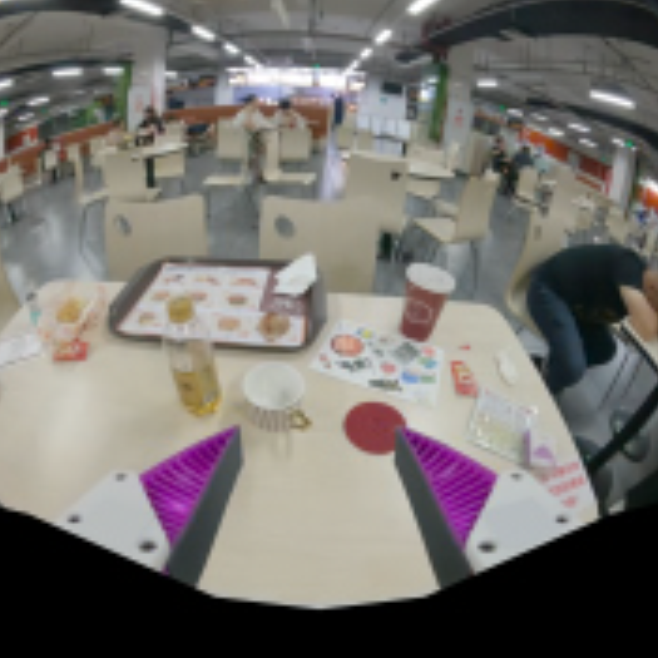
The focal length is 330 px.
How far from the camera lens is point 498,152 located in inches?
209.44

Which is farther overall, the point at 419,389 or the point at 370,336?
the point at 370,336

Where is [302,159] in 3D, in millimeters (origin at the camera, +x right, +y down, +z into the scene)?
(-317, -2069, 3648)

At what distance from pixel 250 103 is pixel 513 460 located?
490.5 cm

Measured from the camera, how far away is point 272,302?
64.9 centimetres

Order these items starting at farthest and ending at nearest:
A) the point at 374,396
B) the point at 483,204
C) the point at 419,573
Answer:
the point at 483,204 > the point at 374,396 > the point at 419,573

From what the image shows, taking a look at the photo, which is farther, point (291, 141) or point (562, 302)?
point (291, 141)

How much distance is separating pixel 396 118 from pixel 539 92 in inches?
143.88

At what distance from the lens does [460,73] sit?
460.6 centimetres

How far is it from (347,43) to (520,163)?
435.3 centimetres

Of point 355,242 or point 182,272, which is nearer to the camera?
point 182,272

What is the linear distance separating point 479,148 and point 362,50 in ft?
10.976

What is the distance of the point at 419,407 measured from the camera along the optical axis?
1.576 feet

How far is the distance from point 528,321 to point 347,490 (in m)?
1.307

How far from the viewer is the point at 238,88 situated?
18.831 ft

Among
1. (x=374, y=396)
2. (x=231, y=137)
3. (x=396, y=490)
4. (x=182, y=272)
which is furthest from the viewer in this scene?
(x=231, y=137)

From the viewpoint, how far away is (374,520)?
336 millimetres

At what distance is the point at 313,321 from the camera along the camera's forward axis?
0.582 metres

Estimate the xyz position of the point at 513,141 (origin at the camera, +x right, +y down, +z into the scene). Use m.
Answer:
(4.186, -4.128, 5.574)

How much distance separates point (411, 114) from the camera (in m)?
6.196

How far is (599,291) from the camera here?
2.992 ft

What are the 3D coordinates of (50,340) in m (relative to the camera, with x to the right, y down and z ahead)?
(-0.526, 0.031, 0.451)

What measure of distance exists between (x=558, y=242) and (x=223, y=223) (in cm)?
281.4
